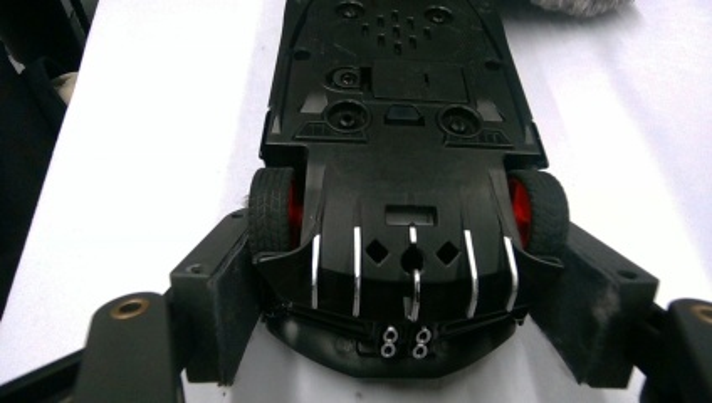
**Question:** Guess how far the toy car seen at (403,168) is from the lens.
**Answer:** 0.074 meters

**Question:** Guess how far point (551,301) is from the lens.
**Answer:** 0.074 meters

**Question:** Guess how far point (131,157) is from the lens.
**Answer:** 0.120 meters

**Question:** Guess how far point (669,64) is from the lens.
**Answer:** 0.158 meters

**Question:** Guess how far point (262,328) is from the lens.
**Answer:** 0.095 meters

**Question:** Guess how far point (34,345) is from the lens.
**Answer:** 0.094 meters

